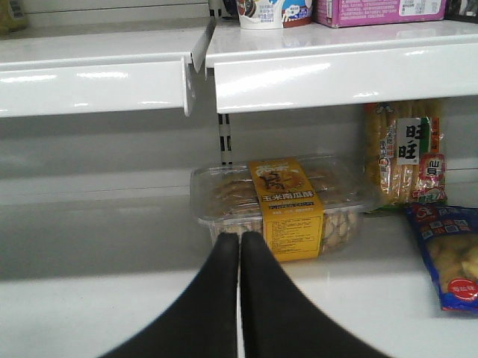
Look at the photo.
> Is the yellow label too wide relative to a 4cm gripper opening? Yes or no?
Yes
> Would a person carrying the yellow label over to the blue snack bag near (445, 230) have to move it toward the right or the left side of the photo?
right
